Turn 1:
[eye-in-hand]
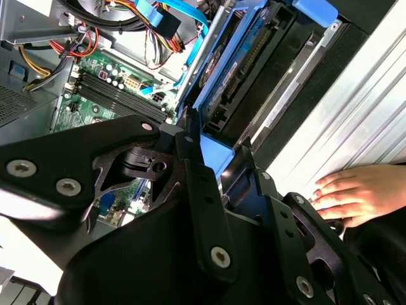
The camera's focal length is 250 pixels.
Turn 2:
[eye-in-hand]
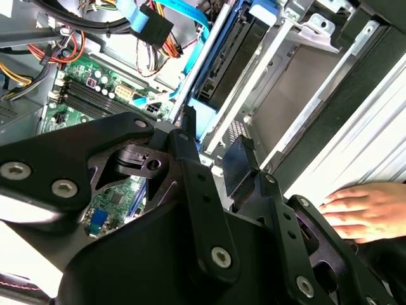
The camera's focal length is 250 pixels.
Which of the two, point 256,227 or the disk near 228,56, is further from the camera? the disk near 228,56
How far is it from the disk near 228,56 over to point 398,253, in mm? roughly 638 mm
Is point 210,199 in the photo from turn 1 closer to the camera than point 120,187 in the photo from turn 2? yep
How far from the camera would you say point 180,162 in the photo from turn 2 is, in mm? roughly 93 mm
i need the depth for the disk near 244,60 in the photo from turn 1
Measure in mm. roughly 131 mm
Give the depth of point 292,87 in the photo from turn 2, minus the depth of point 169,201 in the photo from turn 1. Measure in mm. 175 mm
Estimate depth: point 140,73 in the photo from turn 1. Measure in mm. roughly 353 mm
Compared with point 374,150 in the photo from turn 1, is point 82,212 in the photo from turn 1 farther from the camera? nope
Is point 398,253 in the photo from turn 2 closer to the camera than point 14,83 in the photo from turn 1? nope
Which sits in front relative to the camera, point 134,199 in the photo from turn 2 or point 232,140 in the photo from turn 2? point 232,140 in the photo from turn 2
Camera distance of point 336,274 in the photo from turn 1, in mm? roughly 90 mm
